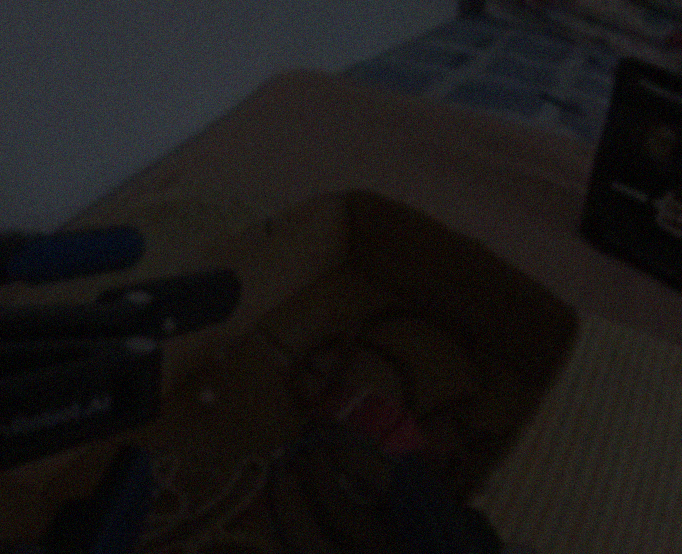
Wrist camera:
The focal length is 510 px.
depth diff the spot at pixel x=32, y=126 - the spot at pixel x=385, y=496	0.14 metres
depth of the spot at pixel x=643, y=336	0.29 metres
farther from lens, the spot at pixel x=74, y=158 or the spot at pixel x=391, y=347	the spot at pixel x=74, y=158
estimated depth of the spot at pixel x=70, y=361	0.09 metres
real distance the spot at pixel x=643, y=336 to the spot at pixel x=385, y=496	0.21 metres
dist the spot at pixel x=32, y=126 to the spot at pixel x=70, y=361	0.37 metres
